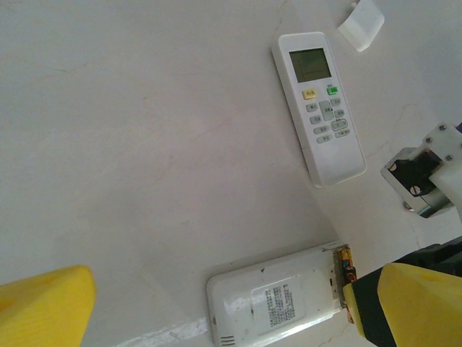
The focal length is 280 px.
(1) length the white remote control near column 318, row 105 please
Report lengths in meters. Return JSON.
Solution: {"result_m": 0.128}
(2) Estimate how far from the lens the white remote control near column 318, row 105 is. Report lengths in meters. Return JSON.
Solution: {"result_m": 0.236}
